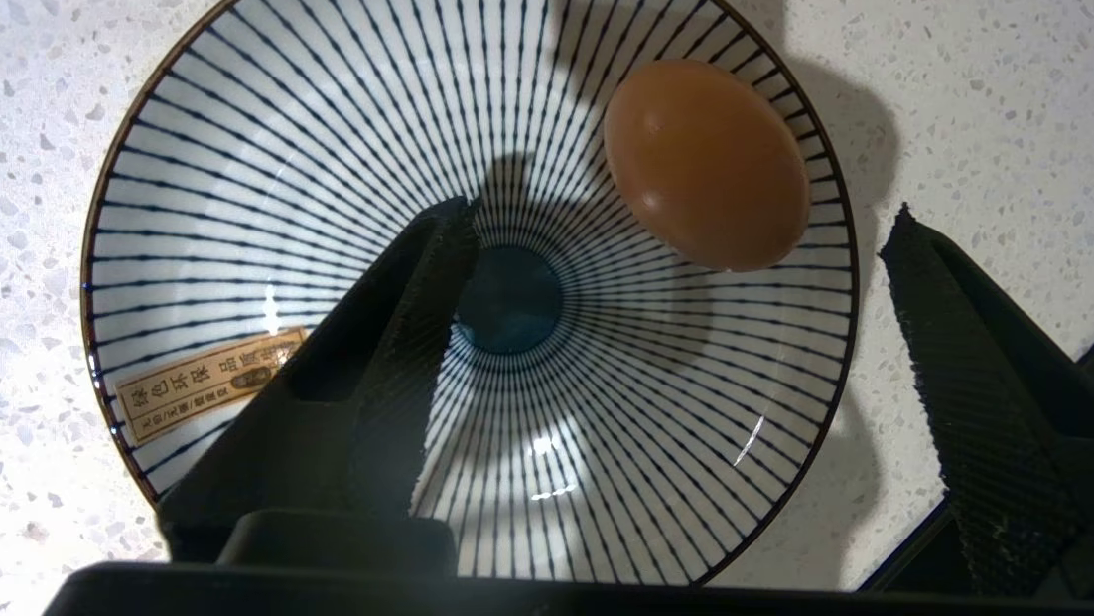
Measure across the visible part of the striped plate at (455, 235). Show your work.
Physical size: about 18.2 cm
Endpoints: (108, 156), (856, 326)
Apparent size = sqrt((856 - 108)^2 + (326 - 156)^2) = 767 px
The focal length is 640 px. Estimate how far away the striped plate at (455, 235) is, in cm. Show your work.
Distance from the camera = focal length * physical size / apparent size = 640 * 18.2 / 767 = 15.2 cm
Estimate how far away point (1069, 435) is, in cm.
7.9
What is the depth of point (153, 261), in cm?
14.8
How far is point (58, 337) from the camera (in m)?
0.166
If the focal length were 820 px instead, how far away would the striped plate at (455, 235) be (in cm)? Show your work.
Distance from the camera = focal length * physical size / apparent size = 820 * 18.2 / 767 = 19.5 cm
